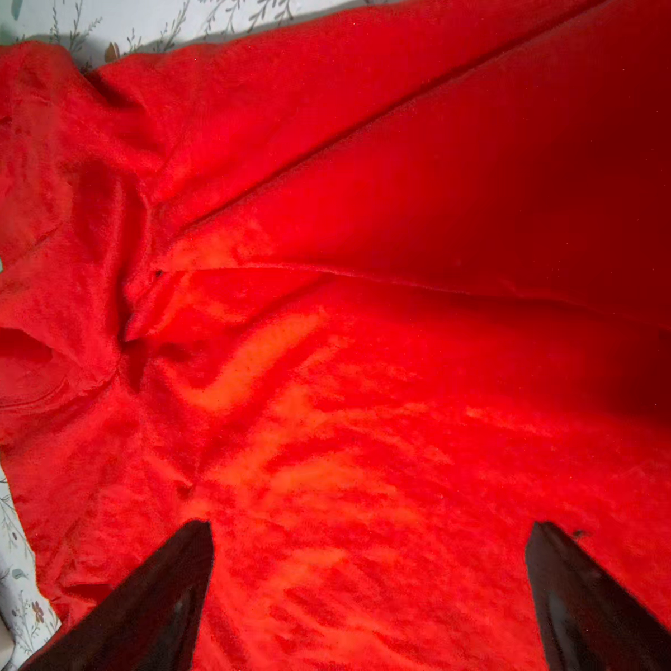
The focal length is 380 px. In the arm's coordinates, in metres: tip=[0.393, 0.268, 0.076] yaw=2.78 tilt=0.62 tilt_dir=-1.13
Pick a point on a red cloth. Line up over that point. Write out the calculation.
Red cloth: pixel (440, 273)
Going straight down, the gripper lands at: (438, 455)
Offset right in the image ~ 0.004 m
Offset up in the image ~ 0.067 m
Image right, in the arm's axes = (cos(yaw), sin(yaw)) = (cos(2.78), sin(2.78)) = (-0.935, 0.354)
Image up, in the arm's axes = (-sin(yaw), cos(yaw)) = (-0.354, -0.935)
Move = offset right * image right + offset up * image up = 0.004 * (-0.935, 0.354) + 0.067 * (-0.354, -0.935) = (-0.027, -0.061) m
New position = tip + move = (0.393, 0.268) + (-0.027, -0.061) = (0.366, 0.207) m
Distance to move = sqrt((-0.027)**2 + (-0.061)**2) = 0.067 m
Lined up to begin with (within 0.02 m)? 0.067 >= 0.02, so no
